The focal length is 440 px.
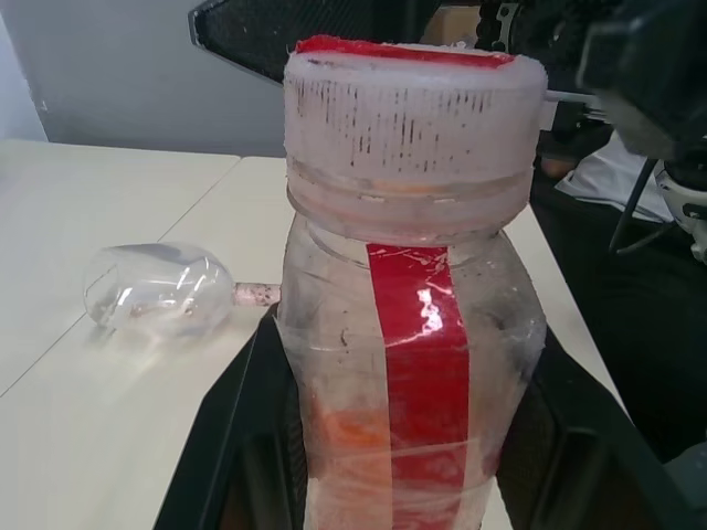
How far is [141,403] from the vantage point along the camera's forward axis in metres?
0.259

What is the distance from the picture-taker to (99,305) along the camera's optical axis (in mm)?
278

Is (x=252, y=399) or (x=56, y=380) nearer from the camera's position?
(x=252, y=399)

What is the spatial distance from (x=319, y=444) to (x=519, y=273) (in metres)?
0.041

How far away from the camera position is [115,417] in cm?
25.0

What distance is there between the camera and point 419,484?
0.225 ft

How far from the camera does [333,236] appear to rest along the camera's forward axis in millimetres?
61

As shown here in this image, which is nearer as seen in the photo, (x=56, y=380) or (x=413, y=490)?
(x=413, y=490)

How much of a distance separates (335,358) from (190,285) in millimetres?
245

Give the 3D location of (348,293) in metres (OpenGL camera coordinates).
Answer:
(0.000, -0.003, -0.061)

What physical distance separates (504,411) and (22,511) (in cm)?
24.9

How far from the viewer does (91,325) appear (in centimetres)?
31.2

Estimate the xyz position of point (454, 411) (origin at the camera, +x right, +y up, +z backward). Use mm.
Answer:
(15, -20, -62)

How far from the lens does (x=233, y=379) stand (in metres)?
0.065

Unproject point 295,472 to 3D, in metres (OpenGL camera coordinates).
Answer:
(-0.009, -0.031, -0.066)

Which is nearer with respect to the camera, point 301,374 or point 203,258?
point 301,374

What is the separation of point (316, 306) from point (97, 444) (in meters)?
0.237

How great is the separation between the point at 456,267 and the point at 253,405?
0.111ft

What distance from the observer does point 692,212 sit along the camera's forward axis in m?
0.278

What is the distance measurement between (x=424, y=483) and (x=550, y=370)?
0.087 feet

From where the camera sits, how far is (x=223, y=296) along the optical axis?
0.289 meters
